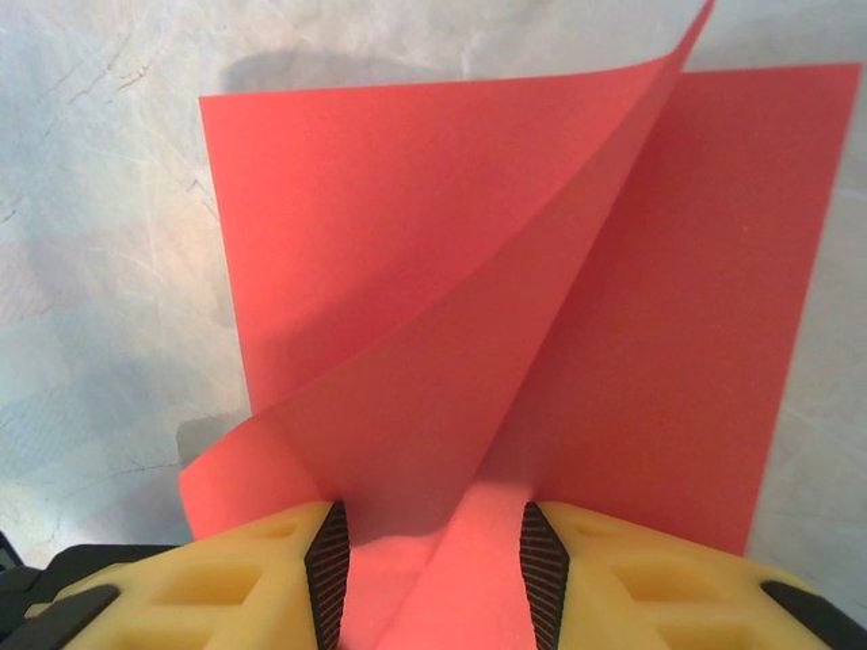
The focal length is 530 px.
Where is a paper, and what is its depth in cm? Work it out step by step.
Location: (411, 226)
Edges: (235, 313), (791, 343)
Apparent span = sqrt((791 - 235)**2 + (343 - 313)**2) = 557 px
Real span ~ 9.8 cm
Distance = focal length * real span / apparent span = 530 * 9.8 / 557 = 9.3 cm
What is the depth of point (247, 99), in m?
0.095
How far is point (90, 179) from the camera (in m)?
0.125
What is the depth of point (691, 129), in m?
0.064
